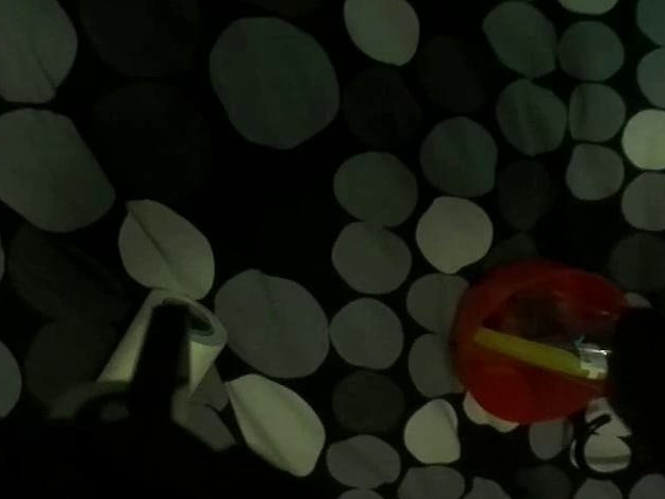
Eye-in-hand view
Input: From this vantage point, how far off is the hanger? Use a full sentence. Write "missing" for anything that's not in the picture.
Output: missing
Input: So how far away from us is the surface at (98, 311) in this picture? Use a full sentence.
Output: The surface at (98, 311) appears at a camera distance of 53.2 cm.
